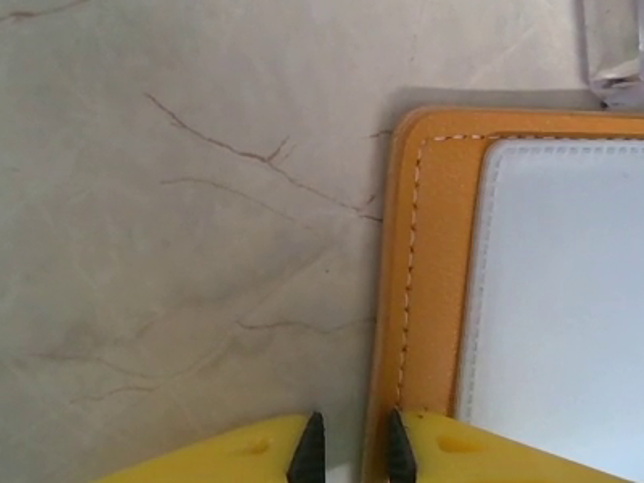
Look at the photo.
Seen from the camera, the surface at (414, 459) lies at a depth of 7.4 cm.
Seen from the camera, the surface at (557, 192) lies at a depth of 9.0 cm.
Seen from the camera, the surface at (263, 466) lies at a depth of 7.3 cm.
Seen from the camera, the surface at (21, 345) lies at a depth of 7.5 cm.
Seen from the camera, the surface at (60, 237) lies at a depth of 7.3 cm.
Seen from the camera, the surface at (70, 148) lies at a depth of 7.0 cm.
